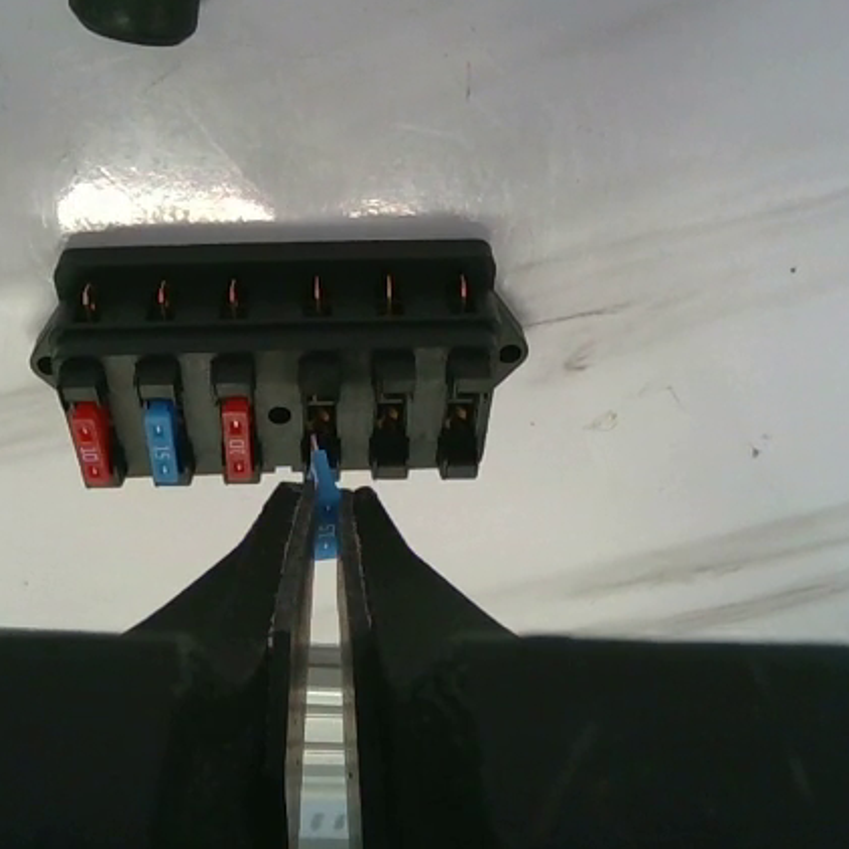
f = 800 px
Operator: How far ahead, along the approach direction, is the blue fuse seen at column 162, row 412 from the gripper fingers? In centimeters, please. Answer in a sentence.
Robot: The approach depth from the fingertips to the blue fuse seen at column 162, row 412 is about 1.9 cm.
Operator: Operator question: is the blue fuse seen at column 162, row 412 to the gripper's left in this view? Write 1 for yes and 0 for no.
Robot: 1
